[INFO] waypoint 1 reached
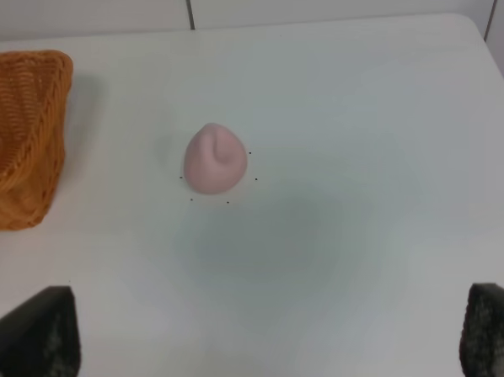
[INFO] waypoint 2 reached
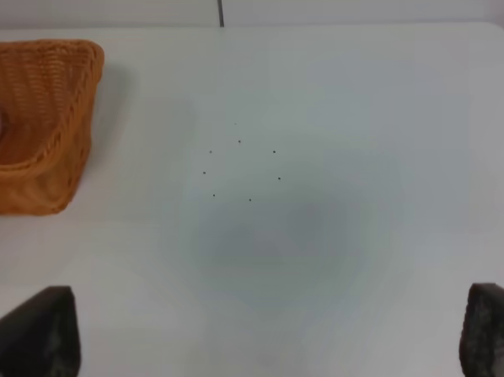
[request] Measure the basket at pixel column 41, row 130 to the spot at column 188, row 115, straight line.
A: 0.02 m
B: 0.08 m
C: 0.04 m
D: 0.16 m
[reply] D
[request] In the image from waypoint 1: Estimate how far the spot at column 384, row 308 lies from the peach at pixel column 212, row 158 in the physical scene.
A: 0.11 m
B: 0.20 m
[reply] B
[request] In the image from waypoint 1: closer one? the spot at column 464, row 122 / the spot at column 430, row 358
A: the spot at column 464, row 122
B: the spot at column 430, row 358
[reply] B
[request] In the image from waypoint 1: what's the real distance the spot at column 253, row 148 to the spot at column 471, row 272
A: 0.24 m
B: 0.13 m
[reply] A
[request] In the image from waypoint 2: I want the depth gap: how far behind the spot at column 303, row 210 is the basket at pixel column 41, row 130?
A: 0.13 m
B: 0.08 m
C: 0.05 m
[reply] B
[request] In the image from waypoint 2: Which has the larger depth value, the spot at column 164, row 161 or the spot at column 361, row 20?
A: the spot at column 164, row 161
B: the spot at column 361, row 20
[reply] B
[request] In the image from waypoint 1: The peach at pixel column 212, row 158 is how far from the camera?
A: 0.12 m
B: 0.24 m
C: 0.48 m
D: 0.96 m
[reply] C
